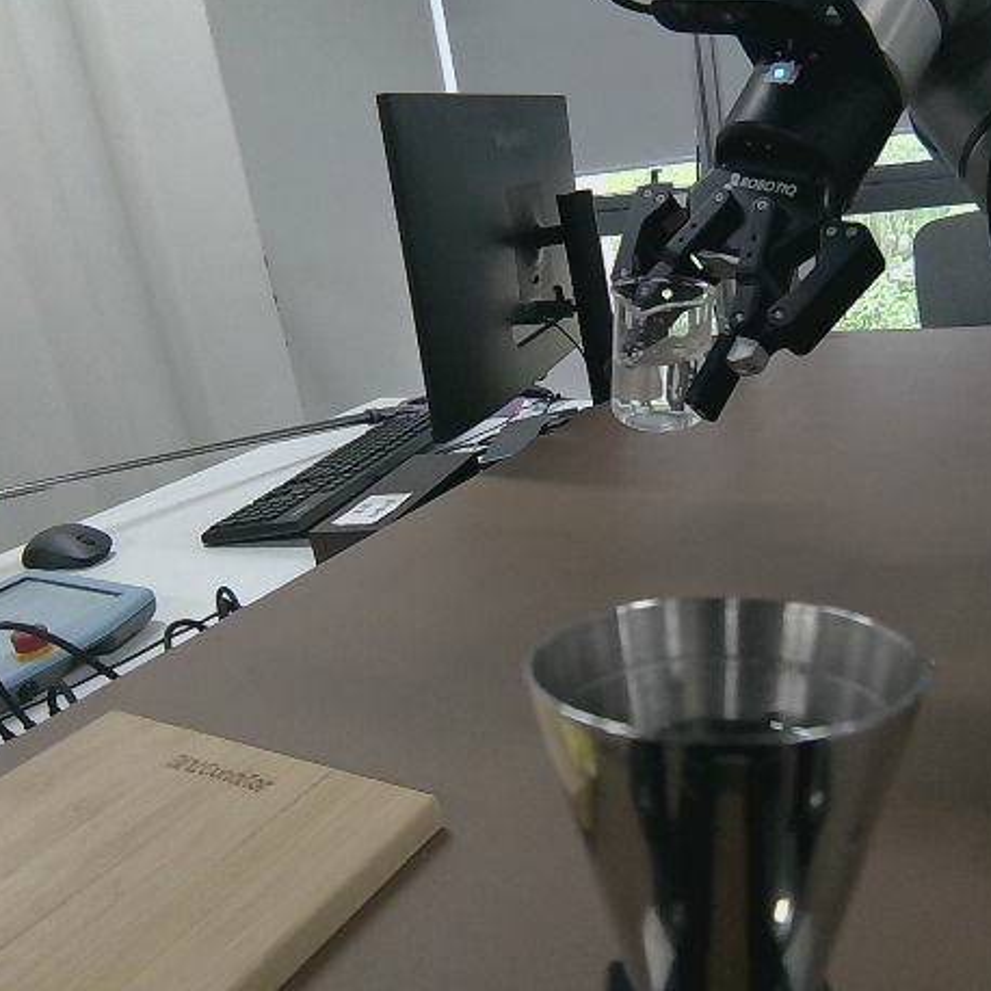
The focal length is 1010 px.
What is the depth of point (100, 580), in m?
1.007
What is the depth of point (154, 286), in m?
2.424
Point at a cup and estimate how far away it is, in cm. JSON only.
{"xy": [663, 314], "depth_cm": 43.9}
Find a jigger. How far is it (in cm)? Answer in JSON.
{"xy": [695, 851], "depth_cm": 12.4}
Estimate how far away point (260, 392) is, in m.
2.411
